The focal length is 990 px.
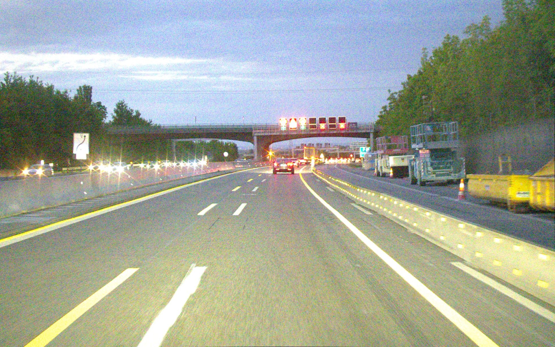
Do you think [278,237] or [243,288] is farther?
[278,237]

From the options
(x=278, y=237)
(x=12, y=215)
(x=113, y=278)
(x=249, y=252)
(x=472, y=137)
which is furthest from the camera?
(x=472, y=137)

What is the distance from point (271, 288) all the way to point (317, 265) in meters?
2.51

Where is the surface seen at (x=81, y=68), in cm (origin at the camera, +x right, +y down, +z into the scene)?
(-1485, -772, 7592)

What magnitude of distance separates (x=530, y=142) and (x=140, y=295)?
108 feet

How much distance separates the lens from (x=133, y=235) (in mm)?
18436

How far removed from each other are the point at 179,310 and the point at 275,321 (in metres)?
1.08

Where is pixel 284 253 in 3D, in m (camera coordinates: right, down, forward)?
(0.13, 1.28, 15.34)

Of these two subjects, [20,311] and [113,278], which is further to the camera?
[113,278]

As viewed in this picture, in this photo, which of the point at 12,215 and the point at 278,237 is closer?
the point at 278,237

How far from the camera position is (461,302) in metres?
10.3

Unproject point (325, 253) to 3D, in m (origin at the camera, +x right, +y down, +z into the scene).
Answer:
(0.76, 1.28, 15.25)

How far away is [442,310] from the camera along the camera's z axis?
967 centimetres

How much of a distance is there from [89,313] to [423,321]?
3.16m

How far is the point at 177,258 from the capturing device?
14.4 m

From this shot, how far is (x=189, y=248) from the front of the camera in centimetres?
1595

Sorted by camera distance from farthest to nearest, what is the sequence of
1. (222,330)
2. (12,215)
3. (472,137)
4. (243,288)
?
(472,137), (12,215), (243,288), (222,330)

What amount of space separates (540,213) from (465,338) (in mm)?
17729

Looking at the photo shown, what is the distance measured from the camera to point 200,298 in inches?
411

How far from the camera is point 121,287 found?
11.2 metres

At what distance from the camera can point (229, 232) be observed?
63.3 feet

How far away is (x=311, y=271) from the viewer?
12.9 m

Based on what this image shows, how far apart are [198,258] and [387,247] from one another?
11.4 ft
